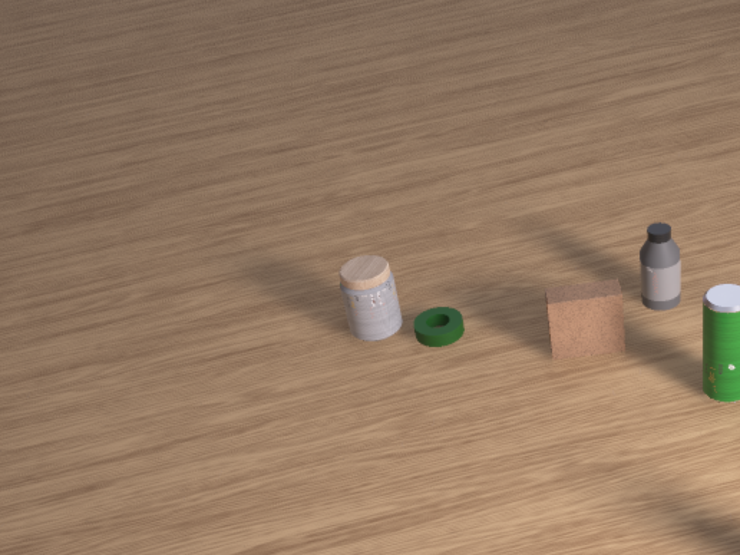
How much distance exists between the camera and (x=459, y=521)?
1.094 metres

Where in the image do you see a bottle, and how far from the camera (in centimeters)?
[660, 268], 131.3 centimeters

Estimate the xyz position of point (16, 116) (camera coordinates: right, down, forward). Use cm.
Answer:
(-78.5, -35.6, 240.0)

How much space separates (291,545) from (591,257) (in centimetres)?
63.3

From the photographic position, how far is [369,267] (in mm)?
1378

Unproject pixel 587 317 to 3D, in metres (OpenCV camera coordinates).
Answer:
(0.265, 0.049, 1.263)

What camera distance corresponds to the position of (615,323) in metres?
1.265

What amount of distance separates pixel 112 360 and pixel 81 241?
0.400 m

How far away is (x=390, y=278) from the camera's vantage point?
4.525ft

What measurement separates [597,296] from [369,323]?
30.8 cm

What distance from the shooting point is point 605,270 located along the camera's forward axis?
1.450 m

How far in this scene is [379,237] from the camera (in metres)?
1.645

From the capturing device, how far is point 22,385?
1472 mm

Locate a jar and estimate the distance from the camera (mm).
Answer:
(370, 299), 1364 mm

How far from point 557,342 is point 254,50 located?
1.452m

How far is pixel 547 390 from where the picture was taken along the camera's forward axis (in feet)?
4.104
